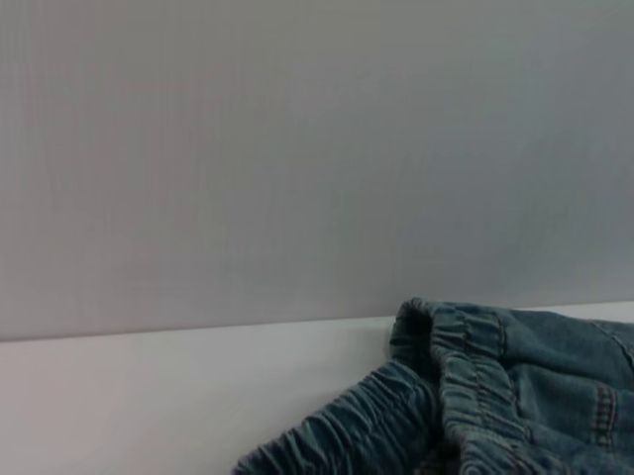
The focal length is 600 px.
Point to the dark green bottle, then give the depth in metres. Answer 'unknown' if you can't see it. unknown
Range to the plain grey wall at [297, 148] in metres? Just the number. Answer 'unknown' if you can't see it. 0.295
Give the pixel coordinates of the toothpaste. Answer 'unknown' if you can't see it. unknown
